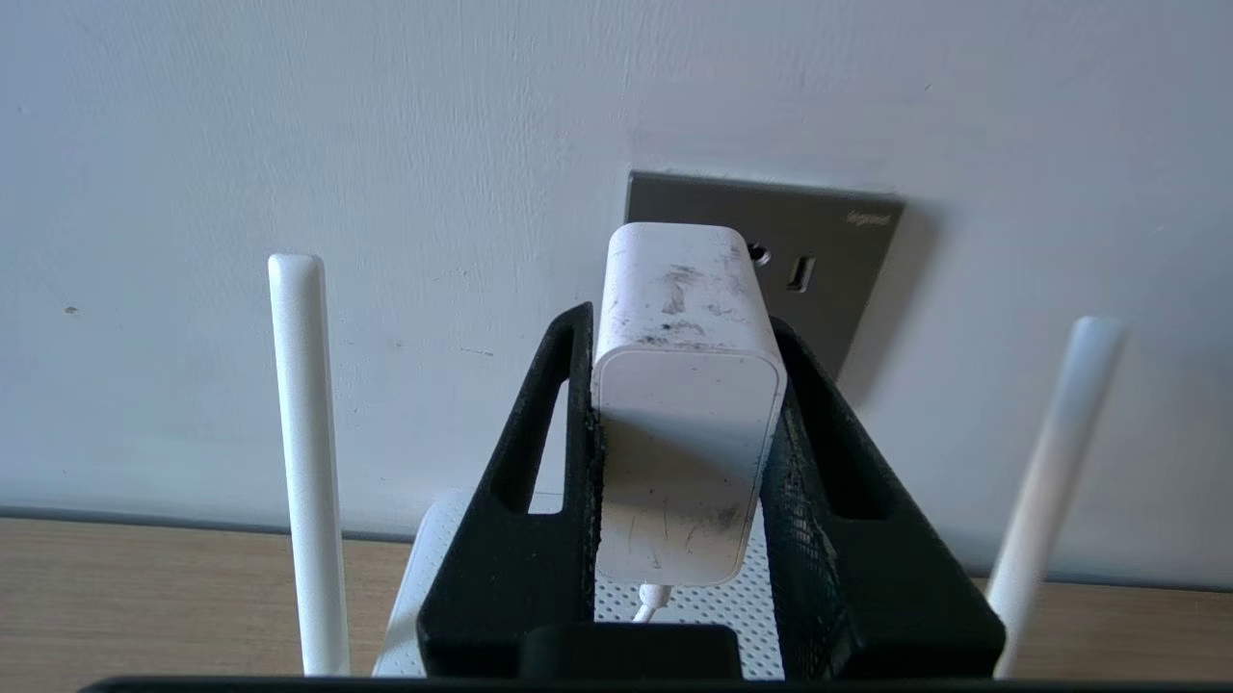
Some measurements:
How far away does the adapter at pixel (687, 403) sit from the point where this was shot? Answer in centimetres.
roughly 9.6 centimetres
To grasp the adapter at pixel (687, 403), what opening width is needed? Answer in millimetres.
roughly 28 millimetres
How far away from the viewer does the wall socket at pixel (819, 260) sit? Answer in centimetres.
roughly 20.9 centimetres
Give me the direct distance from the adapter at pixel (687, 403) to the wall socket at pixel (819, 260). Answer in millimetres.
roughly 132 millimetres
